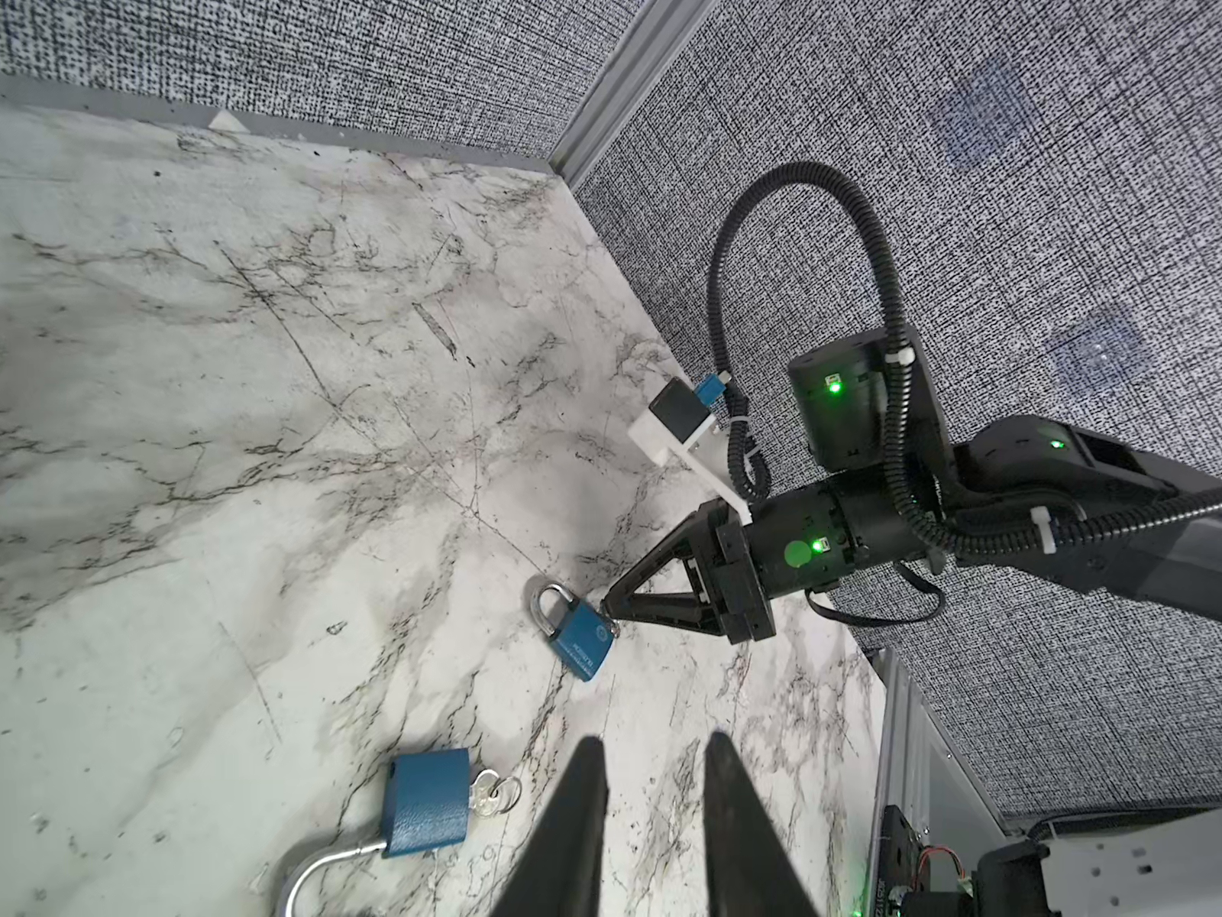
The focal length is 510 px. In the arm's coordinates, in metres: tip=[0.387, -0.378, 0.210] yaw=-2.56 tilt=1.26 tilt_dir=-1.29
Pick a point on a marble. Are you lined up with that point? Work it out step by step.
Marble: at (276, 380)
Spot straight below the gripper: (311, 852)
Offset right in the picture ≈ -0.090 m
Offset up in the picture ≈ 0.192 m
Picture right, in the arm's axes = (cos(yaw), sin(yaw)) = (cos(-2.56), sin(-2.56)) = (-0.836, -0.549)
Picture up, in the arm's axes = (-sin(yaw), cos(yaw)) = (0.549, -0.836)
Move = offset right · picture right + offset up · picture up = -0.090 · (-0.836, -0.549) + 0.192 · (0.549, -0.836) = (0.181, -0.111) m
Target = tip + move = (0.387, -0.378) + (0.181, -0.111) = (0.568, -0.489) m
Length of the move = √(0.181² + (-0.111)²) = 0.212 m
Lined up (within 0.02 m)? 0.212 ≥ 0.02, so no
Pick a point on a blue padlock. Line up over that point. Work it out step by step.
Blue padlock: at (581, 638)
Spot straight below the gripper: (311, 852)
Offset right in the picture ≈ 0.115 m
Offset up in the picture ≈ 0.109 m
Picture right, in the arm's axes = (cos(yaw), sin(yaw)) = (cos(-2.56), sin(-2.56)) = (-0.836, -0.549)
Picture up, in the arm's axes = (-sin(yaw), cos(yaw)) = (0.549, -0.836)
Move = offset right · picture right + offset up · picture up = 0.115 · (-0.836, -0.549) + 0.109 · (0.549, -0.836) = (-0.036, -0.154) m
Target = tip + move = (0.387, -0.378) + (-0.036, -0.154) = (0.351, -0.532) m
Length of the move = √((-0.036)² + (-0.154)²) = 0.158 m
Lined up before moving (within 0.02 m)? 0.158 ≥ 0.02, so no
